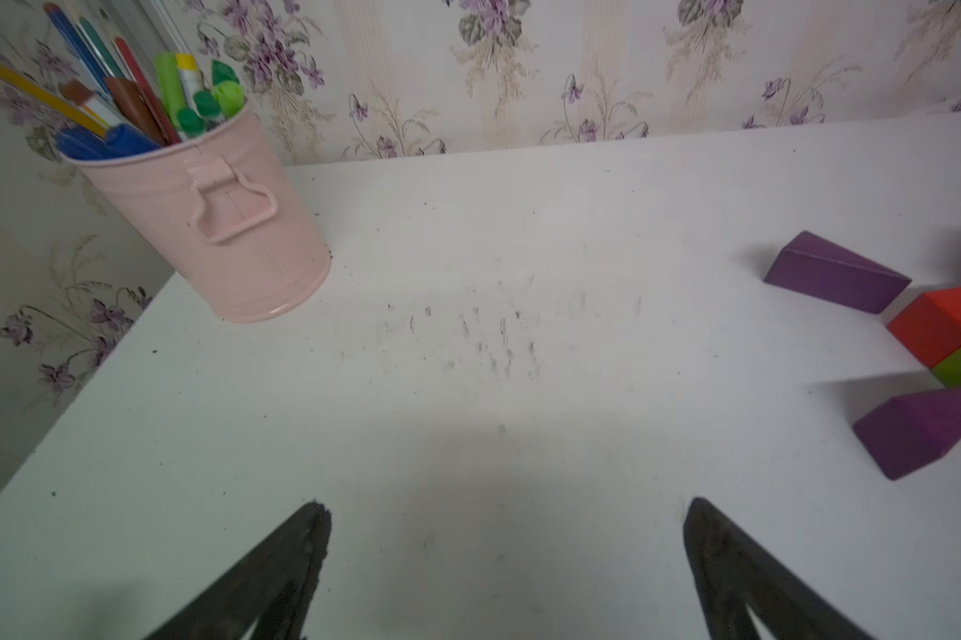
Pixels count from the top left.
How far forward along the gripper's pointing direction does the red block sit relative to the gripper's fingertips, in m? Roughly is fine. Tell me briefly.
Answer:
Around 0.11 m forward.
Operator check: the red block left or right of TCP? Tell me briefly.
Answer:
Going by the photo, right.
